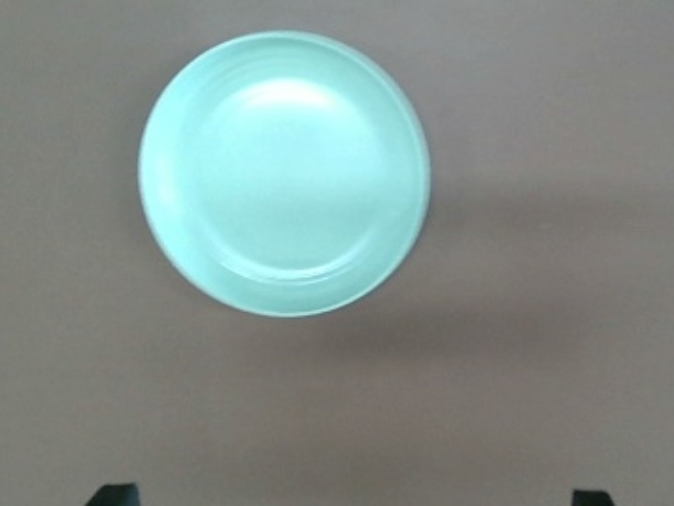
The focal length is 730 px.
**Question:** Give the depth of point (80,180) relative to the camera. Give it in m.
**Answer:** Approximately 0.552 m.

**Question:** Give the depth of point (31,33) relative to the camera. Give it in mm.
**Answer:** Roughly 530 mm.

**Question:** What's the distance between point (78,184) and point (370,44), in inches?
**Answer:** 9.3 in or so.

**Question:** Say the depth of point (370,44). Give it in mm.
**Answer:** Estimated at 510 mm.

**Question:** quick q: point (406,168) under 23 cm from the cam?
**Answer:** No.

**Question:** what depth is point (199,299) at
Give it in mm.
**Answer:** The depth is 565 mm.

